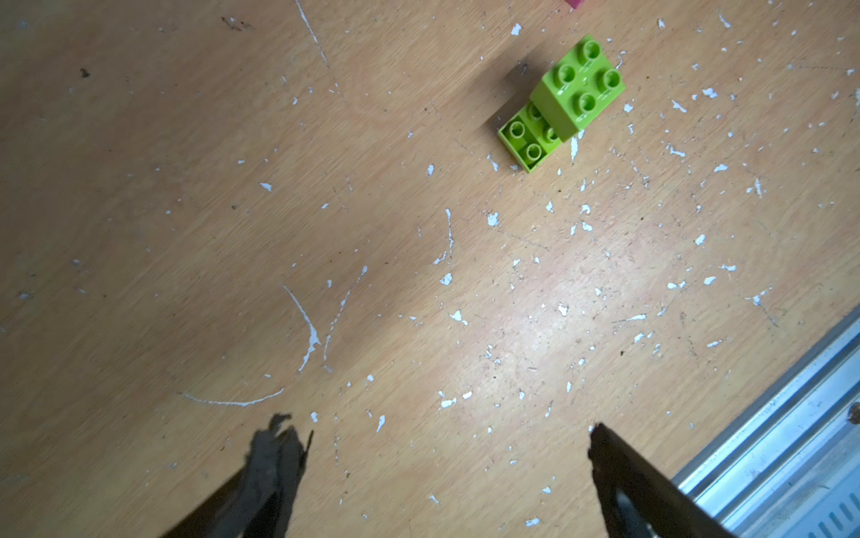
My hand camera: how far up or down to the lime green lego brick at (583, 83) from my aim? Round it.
up by 4 inches

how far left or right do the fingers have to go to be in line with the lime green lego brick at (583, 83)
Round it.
right by 3 inches

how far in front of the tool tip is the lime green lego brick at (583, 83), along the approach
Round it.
4 inches

